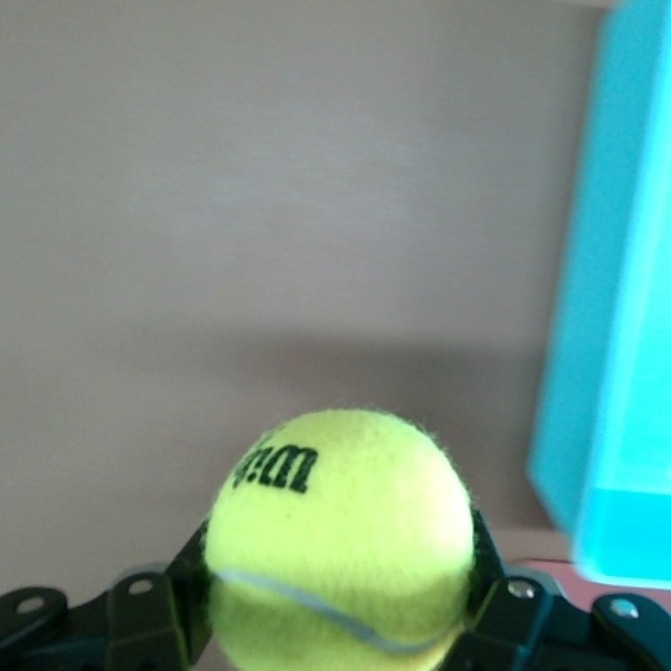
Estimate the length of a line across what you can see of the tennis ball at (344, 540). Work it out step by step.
Physical size ≈ 6.0 cm
Edges: (206, 540), (473, 540)
Size in the image = 473 − 206 = 267 px
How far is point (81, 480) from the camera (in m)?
0.339
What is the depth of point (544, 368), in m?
0.350
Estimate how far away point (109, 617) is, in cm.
10.4
